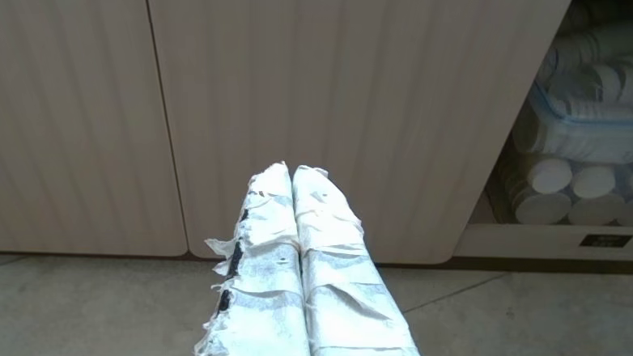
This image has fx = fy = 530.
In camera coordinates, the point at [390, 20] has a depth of 55.9 centimeters.
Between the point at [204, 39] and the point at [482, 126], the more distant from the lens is the point at [482, 126].
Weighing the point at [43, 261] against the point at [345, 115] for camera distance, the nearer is the point at [345, 115].
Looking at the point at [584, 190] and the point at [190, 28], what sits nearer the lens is the point at [190, 28].
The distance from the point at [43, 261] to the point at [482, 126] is 73.0 centimeters.
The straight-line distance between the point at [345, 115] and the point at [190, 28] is 20.6 centimeters.
